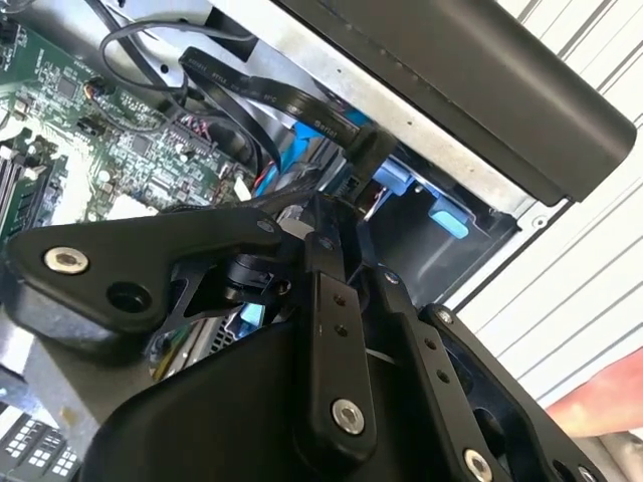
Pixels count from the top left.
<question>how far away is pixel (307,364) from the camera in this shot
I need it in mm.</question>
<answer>~73 millimeters.</answer>
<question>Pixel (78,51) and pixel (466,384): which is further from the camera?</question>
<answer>Pixel (78,51).</answer>
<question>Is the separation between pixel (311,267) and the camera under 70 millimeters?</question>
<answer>No.</answer>
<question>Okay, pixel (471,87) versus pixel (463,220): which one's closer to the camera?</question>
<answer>Pixel (471,87).</answer>
